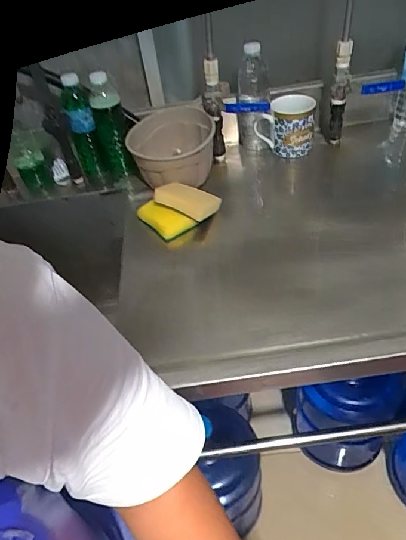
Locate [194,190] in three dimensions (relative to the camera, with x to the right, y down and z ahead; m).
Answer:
(-0.017, -0.152, 0.804)

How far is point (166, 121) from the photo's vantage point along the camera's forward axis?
91.9 cm

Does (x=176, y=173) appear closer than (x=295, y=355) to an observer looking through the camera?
No

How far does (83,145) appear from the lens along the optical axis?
92.0 cm

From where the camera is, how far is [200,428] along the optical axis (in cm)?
35.1

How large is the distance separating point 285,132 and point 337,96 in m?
0.130

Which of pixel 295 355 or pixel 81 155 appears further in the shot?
pixel 81 155

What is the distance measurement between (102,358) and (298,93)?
2.602 ft

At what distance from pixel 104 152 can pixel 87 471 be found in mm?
763

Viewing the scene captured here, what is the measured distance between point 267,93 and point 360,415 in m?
0.797

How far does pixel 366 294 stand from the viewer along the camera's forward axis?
2.022ft

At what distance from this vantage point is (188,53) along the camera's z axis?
2.984 feet

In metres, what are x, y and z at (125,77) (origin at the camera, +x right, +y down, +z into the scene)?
(-0.186, -0.464, 1.012)

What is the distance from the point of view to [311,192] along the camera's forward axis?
98.9 centimetres

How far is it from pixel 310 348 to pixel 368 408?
23.75 inches

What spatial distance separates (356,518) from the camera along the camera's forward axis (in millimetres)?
1188

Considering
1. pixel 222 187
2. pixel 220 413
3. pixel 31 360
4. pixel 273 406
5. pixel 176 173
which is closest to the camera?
pixel 31 360

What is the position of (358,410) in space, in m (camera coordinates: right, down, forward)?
(0.387, 0.351, 1.047)

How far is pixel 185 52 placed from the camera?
3.021 ft

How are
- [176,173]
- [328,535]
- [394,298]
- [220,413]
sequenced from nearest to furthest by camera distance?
[394,298]
[176,173]
[220,413]
[328,535]

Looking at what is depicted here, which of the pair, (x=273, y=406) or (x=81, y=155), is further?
(x=273, y=406)

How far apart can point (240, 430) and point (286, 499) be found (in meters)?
0.431

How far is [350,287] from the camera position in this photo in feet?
2.072
